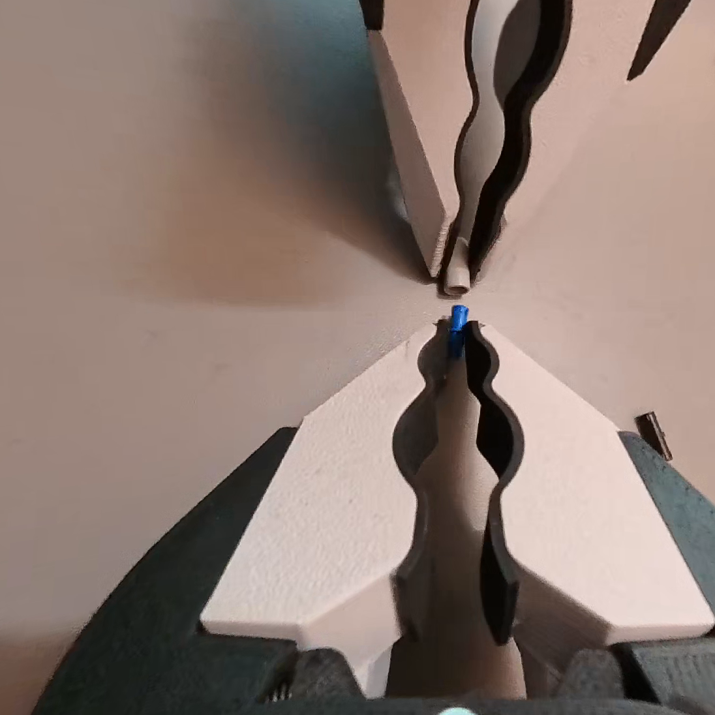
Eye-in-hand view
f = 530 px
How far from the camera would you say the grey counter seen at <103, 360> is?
5.6 inches
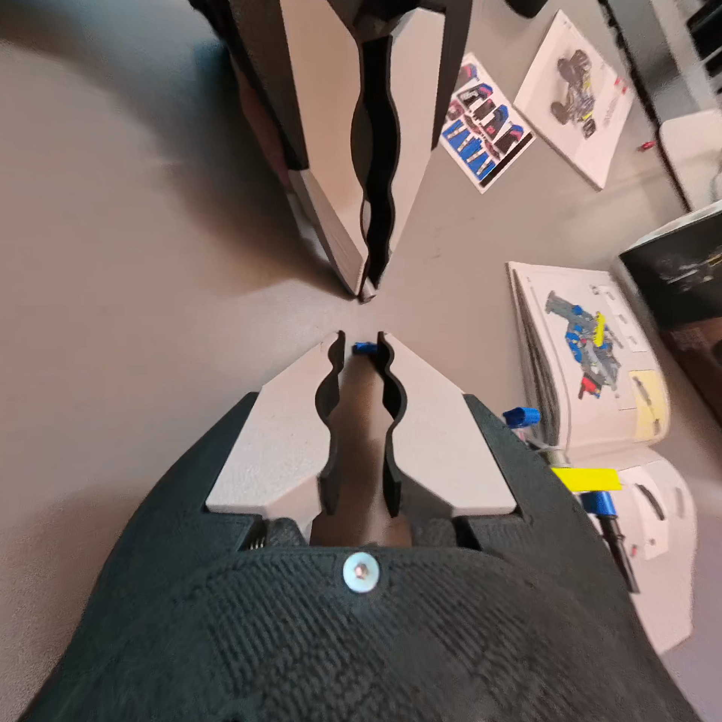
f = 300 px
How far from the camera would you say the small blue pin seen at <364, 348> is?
6.1 inches
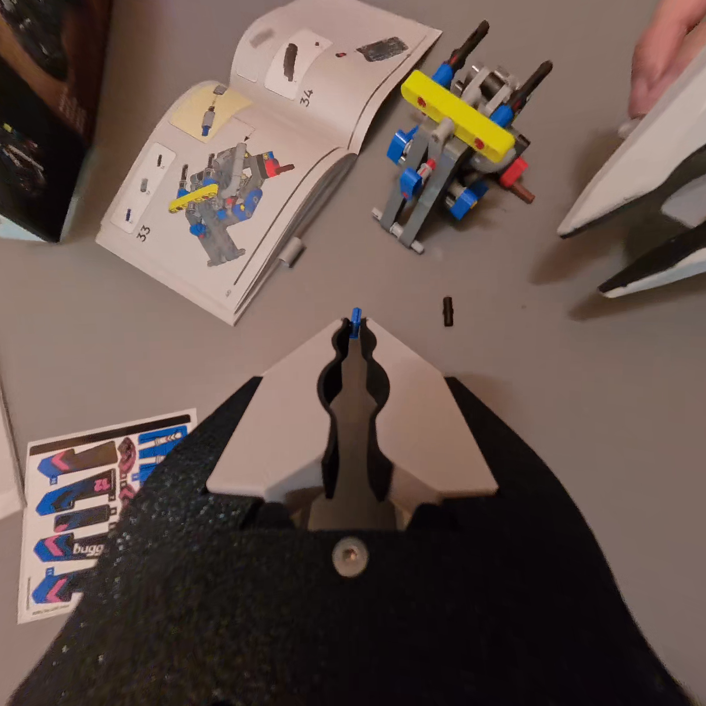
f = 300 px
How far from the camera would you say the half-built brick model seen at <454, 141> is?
5.2 inches
